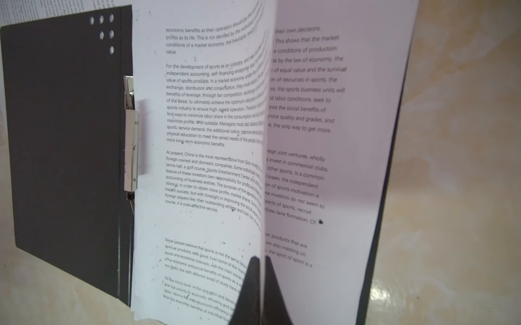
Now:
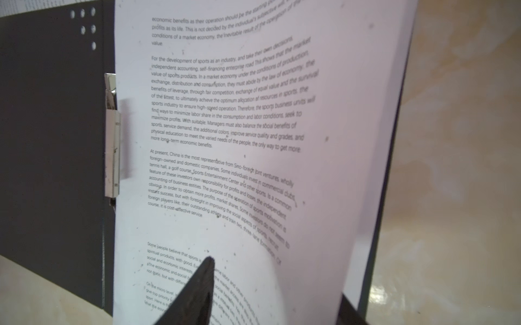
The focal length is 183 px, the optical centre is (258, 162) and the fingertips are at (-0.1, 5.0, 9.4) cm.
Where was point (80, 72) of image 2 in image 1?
[99, 74]
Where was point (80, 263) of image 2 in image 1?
[97, 256]
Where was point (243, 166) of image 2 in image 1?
[252, 163]
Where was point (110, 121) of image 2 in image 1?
[129, 120]
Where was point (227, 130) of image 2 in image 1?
[238, 129]
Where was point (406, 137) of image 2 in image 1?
[407, 135]
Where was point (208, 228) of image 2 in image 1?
[223, 221]
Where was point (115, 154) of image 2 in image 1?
[134, 151]
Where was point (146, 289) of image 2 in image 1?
[164, 283]
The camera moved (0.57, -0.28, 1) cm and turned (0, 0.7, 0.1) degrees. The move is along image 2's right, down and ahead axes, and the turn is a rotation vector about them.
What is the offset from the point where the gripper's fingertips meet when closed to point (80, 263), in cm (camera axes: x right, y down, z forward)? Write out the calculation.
In image 1: (97, 256)
Lens distortion: small
With the camera's turn undone = (97, 256) rotated by (0, -0.7, -0.1) degrees = (93, 257)
Parallax in x = 93 - 80 = 13 px
Pixels from centre = 93 - 258 = -165 px
Depth = (focal length * move right - pixels from centre * move ahead) / parallax = (183 * 0.57 - (-165) * 1) / 13 = (104.31 - (-165)) / 13 = 269.31 / 13 = 20.7 cm
Right of the camera ~ -20.3 cm
Down from the camera ~ 10.8 cm
Offset = (right, down, depth) - fingertips = (-20.3, 10.8, 20.7) - (-0.1, 5.0, 9.4) = (-20.2, 5.8, 11.3) cm
Between the fingers? no
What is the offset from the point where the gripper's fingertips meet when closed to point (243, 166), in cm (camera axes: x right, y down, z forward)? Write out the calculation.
In image 1: (252, 163)
Lens distortion: small
With the camera's turn undone = (252, 163) rotated by (0, -0.7, -0.1) degrees = (250, 163)
Parallax in x = 250 - 243 = 7 px, too small to triangulate
Depth ~ 13.3 cm
Right of the camera = (x - centre x) * depth / focal length = (243 - 258) * 13.3 / 183 = -1.1 cm
Down from the camera = (y - centre y) * depth / focal length = (166 - 162) * 13.3 / 183 = 0.3 cm
Offset = (right, down, depth) - fingertips = (-1.1, 0.3, 13.3) - (-0.1, 5.0, 9.4) = (-1.0, -4.7, 3.9) cm
Between the fingers? no
